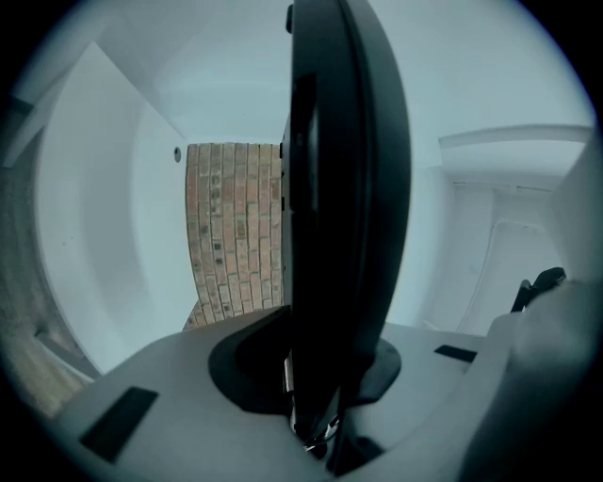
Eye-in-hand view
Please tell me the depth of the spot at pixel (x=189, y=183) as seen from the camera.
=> Around 57.1 centimetres
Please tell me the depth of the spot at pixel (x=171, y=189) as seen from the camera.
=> Around 45.2 centimetres
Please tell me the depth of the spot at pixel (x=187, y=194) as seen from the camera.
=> Around 58.0 centimetres
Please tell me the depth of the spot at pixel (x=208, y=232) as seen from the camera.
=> Around 65.5 centimetres
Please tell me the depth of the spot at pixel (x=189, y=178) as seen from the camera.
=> Around 56.5 centimetres
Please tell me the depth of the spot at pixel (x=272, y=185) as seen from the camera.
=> Around 71.8 centimetres
